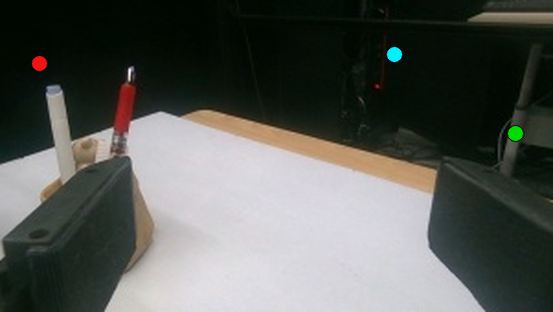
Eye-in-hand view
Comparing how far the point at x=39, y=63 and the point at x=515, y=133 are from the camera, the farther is the point at x=515, y=133.
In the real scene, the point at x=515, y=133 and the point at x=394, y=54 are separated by 757 mm, point to point.
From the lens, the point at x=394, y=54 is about 2095 mm away.
